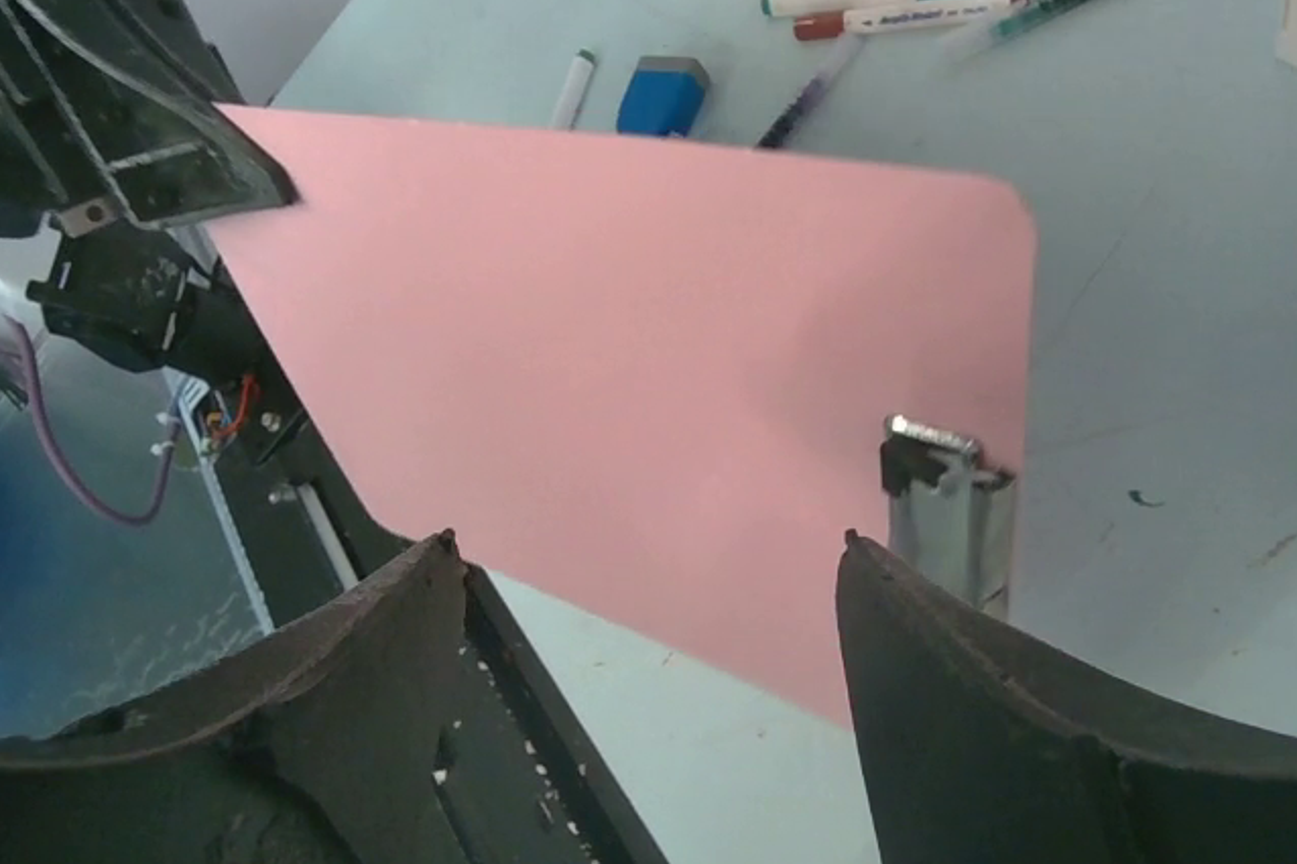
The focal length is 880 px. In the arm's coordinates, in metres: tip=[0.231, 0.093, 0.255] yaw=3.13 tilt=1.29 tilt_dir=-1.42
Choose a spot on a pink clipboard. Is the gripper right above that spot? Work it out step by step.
Pink clipboard: pixel (604, 328)
Where the gripper would land: (957, 686)
Offset right in the image ≈ -0.040 m
Offset up in the image ≈ 0.077 m
Image right, in the arm's axes = (cos(yaw), sin(yaw)) = (cos(3.13), sin(3.13)) = (-1.000, 0.012)
Image up, in the arm's axes = (-sin(yaw), cos(yaw)) = (-0.012, -1.000)
Move = offset right · image right + offset up · image up = -0.040 · (-1.000, 0.012) + 0.077 · (-0.012, -1.000) = (0.039, -0.077) m
Target = tip + move = (0.231, 0.093) + (0.039, -0.077) = (0.270, 0.016) m
Distance to move = √(0.039² + (-0.077)²) = 0.086 m
Lined up (within 0.02 m)? 0.086 ≥ 0.02, so no
